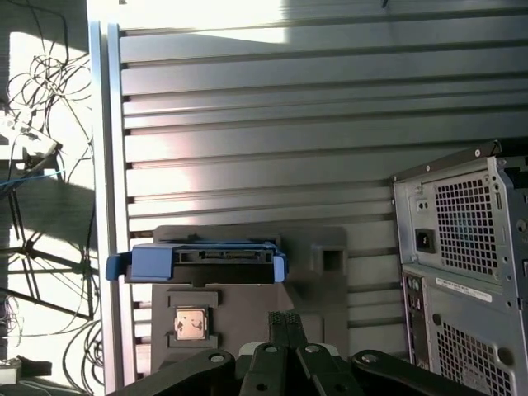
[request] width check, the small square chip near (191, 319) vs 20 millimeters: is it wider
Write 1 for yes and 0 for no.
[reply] 1
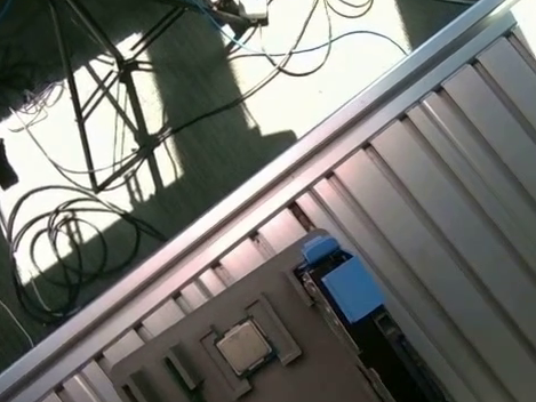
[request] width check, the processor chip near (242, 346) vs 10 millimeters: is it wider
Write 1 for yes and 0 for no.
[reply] 1
